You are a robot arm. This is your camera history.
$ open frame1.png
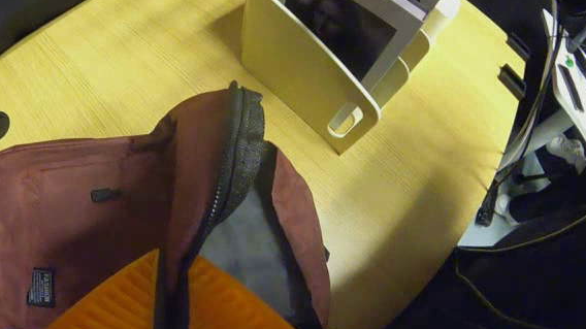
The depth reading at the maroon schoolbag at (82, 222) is 27.9 cm.
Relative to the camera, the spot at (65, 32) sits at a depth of 39.5 cm.
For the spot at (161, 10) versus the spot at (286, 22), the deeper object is the spot at (161, 10).
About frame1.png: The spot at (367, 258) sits 43.4 cm from the camera.
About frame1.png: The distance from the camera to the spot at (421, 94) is 54.0 cm.
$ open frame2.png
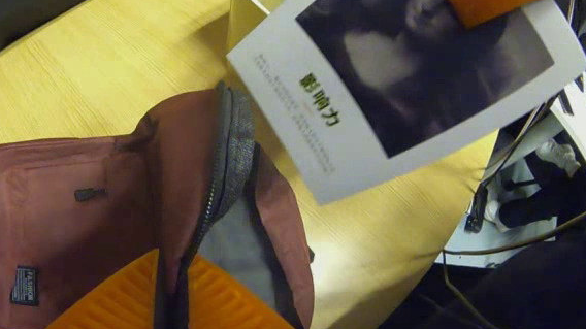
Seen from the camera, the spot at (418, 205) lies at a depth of 49.3 cm.
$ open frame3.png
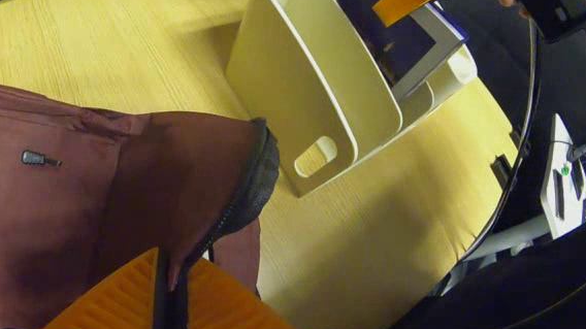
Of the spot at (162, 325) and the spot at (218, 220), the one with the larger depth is the spot at (218, 220).
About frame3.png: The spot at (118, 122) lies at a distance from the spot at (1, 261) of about 18.9 cm.
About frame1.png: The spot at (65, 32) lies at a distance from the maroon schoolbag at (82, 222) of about 36.8 cm.
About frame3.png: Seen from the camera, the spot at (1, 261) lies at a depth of 19.1 cm.
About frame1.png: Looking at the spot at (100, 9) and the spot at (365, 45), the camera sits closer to the spot at (365, 45).
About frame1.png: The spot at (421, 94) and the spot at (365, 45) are 24.8 cm apart.
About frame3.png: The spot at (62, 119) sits 25.9 cm from the camera.
